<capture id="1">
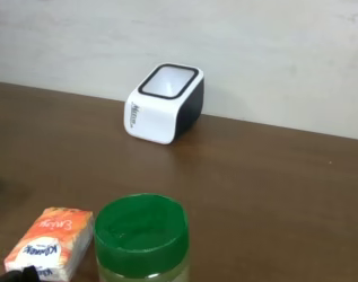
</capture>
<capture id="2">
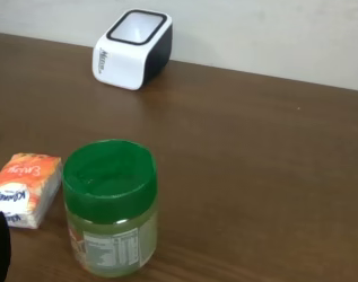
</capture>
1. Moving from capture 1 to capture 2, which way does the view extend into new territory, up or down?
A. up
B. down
B
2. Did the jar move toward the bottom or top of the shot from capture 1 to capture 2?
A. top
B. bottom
A
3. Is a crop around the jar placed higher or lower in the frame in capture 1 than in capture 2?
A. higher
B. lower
B
